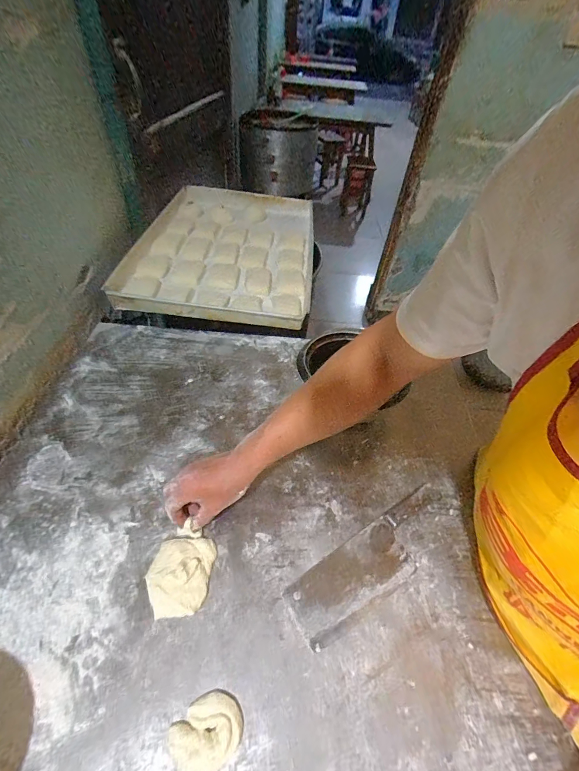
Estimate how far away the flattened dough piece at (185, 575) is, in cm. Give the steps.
Opposite edges: (200, 529), (158, 620)
Actual size ≈ 12.7 cm
Size in pixels = √((200 - 158)² + (620 - 529)²) = 100 px
Focal length ≈ 350 px
Depth = focal length · actual size / size in pixels = 350 · 12.7 / 100 = 44.5 cm
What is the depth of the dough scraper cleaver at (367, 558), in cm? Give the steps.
Opposite edges: (288, 613), (433, 495)
Actual size ≈ 25.0 cm
Size in pixels = √((433 - 288)² + (613 - 495)²) = 187 px
Depth = focal length · actual size / size in pixels = 350 · 25.0 / 187 = 46.8 cm
